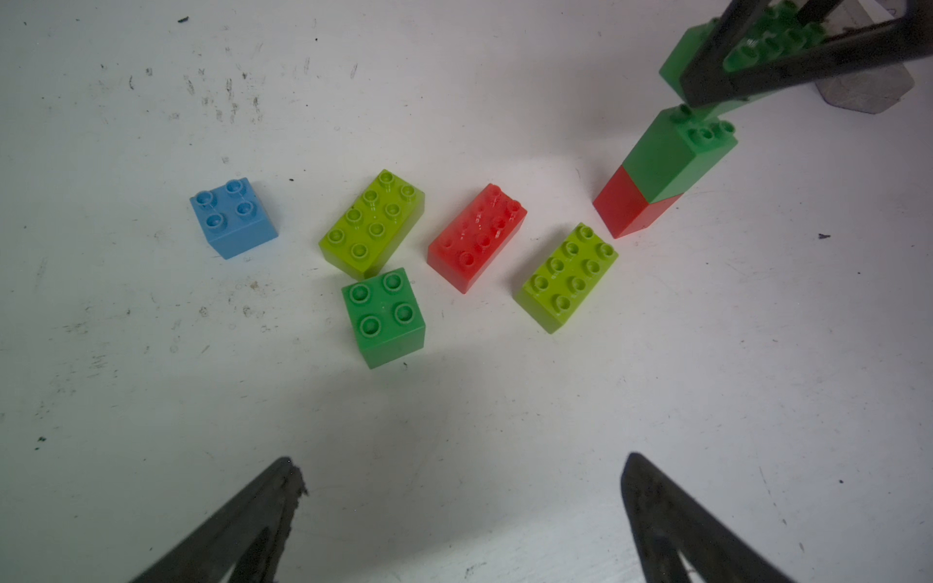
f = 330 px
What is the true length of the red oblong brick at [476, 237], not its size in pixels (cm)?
About 6.6 cm

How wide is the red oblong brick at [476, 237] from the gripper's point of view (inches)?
About 1.3 in

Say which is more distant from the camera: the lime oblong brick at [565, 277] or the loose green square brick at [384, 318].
The lime oblong brick

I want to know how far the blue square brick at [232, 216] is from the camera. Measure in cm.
About 18.3 cm

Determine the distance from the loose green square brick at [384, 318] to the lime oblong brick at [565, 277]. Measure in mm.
About 109 mm

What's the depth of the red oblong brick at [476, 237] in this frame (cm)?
About 19.6 cm

